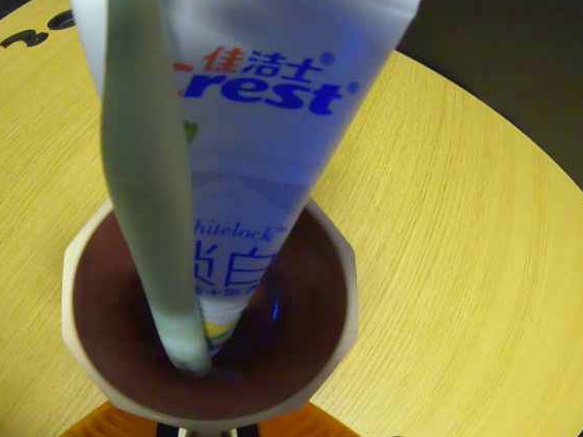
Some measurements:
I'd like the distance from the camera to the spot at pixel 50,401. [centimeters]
around 14.0 cm
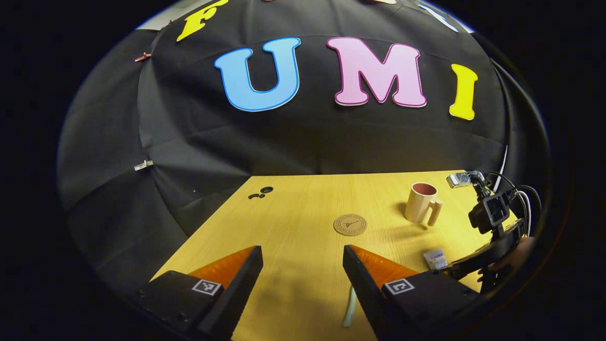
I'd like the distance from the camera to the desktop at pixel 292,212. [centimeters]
around 49.0 cm
